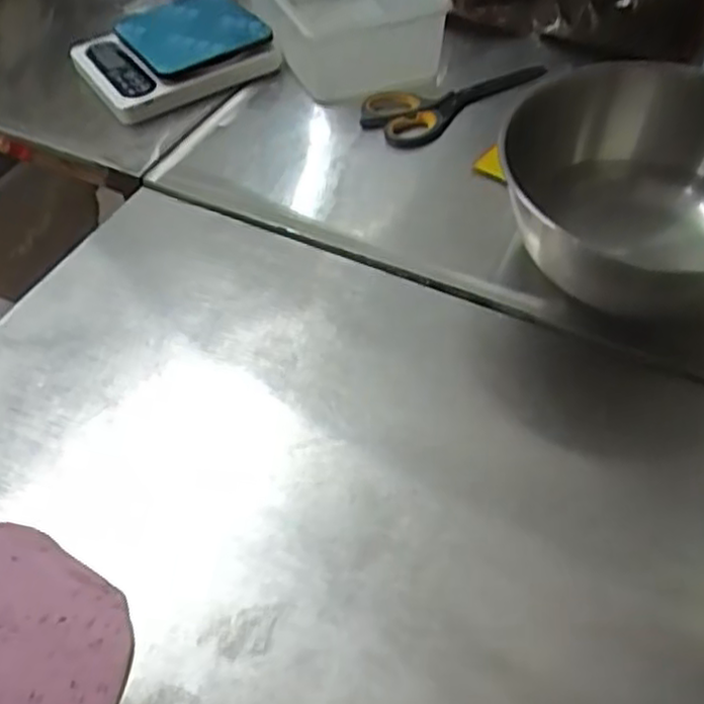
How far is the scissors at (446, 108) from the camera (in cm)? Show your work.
Opposite edges: (361, 106), (546, 73)
Physical size parallel to the image plane ≈ 17.5 cm
Size in pixels = √((546 − 361)² + (106 − 73)²) = 188 px
Focal length ≈ 730 px
Depth = focal length × physical size / size in pixels = 730 × 17.5 / 188 = 68.0 cm
